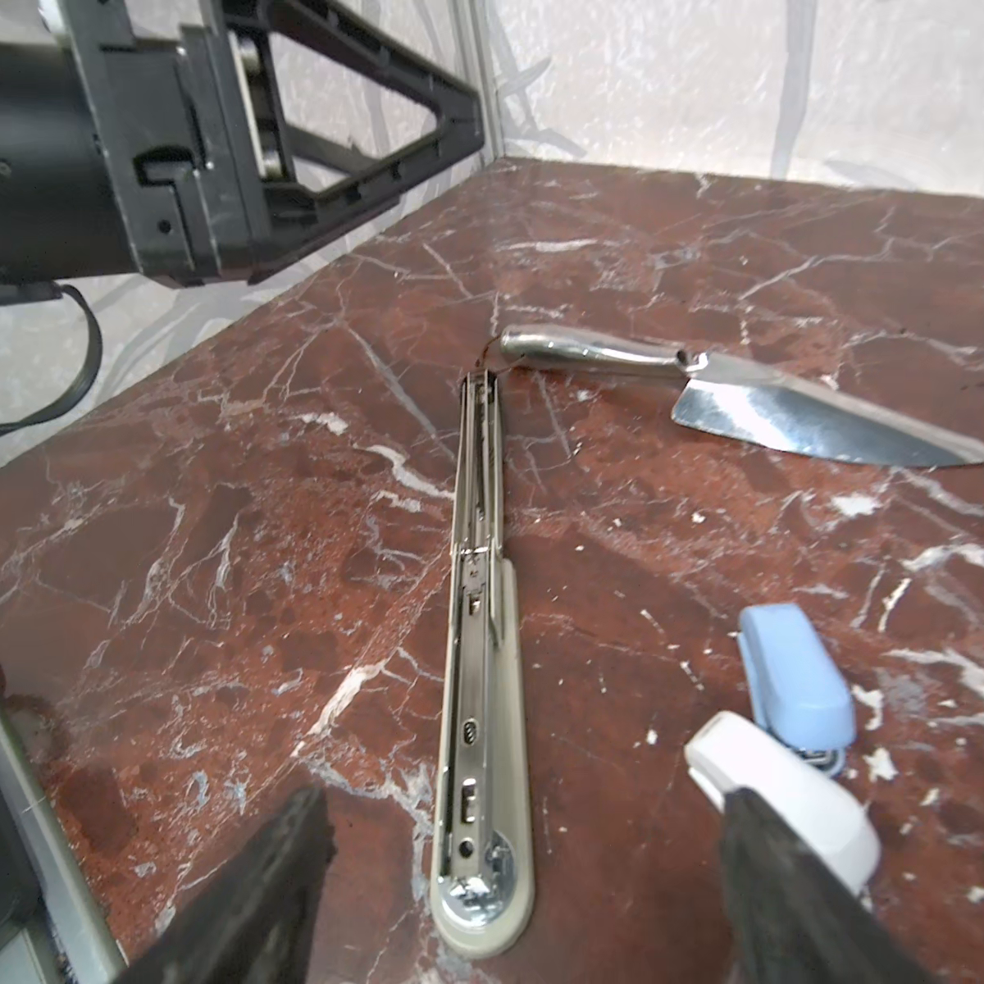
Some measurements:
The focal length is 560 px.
Prompt: For the next grasp on the long stapler at pixel column 484, row 649, shift left or shift right?
Response: left

Prompt: Before grasping the small blue stapler at pixel column 797, row 681, should you move the gripper right? Return a boolean.
Response: true

Prompt: how far in front of the tool tip is the small blue stapler at pixel column 797, row 681, along the approach
I need it in inches.
Response: 3.4 inches

Prompt: How far must I push the gripper forward so the fingertips line up with the long stapler at pixel column 484, row 649 (inches)?
Response: 4.9 inches

